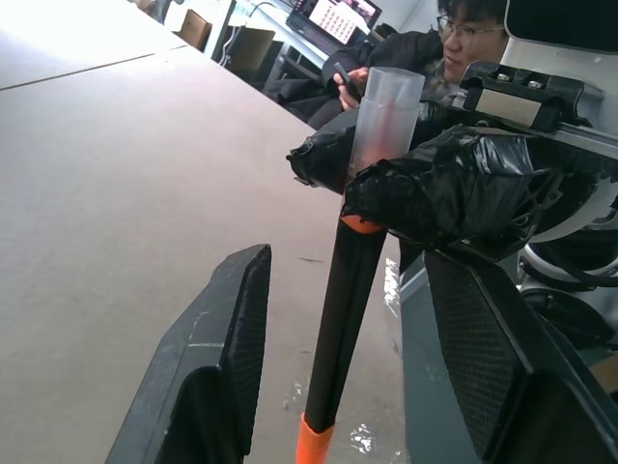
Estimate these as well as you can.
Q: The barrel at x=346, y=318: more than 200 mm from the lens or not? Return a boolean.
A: false
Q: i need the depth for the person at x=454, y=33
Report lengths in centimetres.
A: 91.9
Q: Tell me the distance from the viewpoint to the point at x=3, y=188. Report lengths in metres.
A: 0.220
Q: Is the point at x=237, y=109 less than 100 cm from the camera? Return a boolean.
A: true
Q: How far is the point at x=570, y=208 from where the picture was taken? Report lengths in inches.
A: 4.6
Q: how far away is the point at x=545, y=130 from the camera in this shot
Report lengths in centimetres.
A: 10.2
